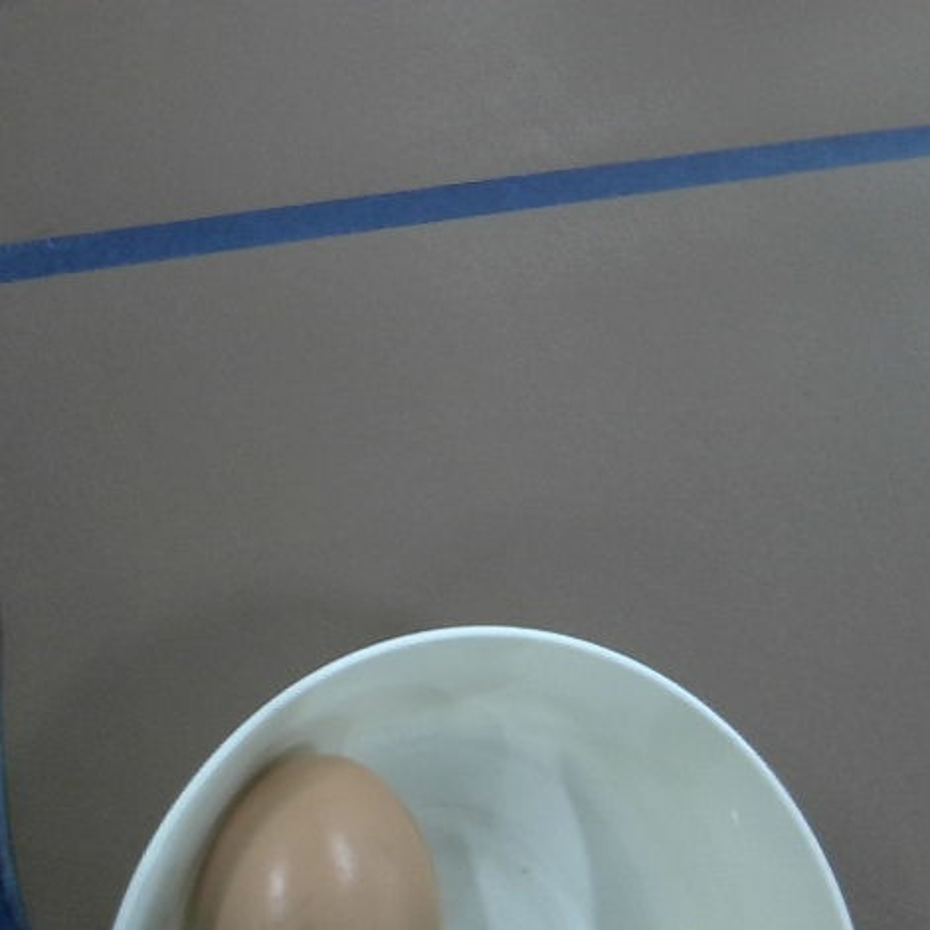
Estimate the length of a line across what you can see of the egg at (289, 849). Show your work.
True size ≈ 3.8 cm
Endpoints: (208, 849), (428, 849)
Size in the image = 428 − 208 = 220 px
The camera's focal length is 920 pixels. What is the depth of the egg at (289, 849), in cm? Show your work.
Distance from the camera = focal length × true size / size in the image = 920 × 3.8 / 220 = 15.9 cm
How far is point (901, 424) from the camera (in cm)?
23.6
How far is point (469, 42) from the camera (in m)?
0.254
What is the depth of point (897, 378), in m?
0.239
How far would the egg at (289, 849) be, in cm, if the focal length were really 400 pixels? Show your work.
Distance from the camera = focal length × true size / size in the image = 400 × 3.8 / 220 = 6.9 cm
